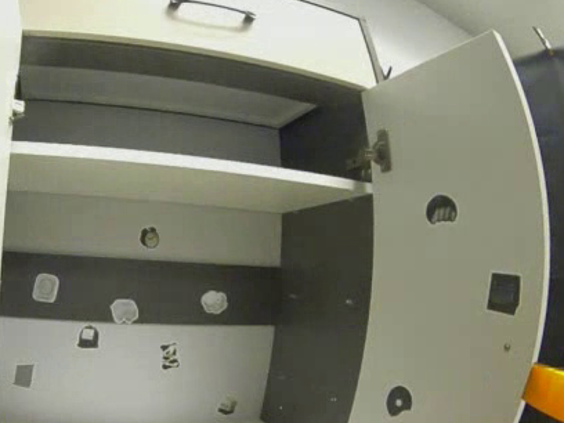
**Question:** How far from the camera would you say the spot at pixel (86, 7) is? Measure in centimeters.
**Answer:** 20.9 centimeters

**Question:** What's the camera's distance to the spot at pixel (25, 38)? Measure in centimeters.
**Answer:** 19.0 centimeters

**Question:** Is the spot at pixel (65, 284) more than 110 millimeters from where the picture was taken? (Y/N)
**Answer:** Y

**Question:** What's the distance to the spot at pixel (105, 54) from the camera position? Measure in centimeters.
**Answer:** 22.3 centimeters

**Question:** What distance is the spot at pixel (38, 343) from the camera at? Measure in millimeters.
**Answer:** 258 millimeters

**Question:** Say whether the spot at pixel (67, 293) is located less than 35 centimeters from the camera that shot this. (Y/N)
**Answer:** Y

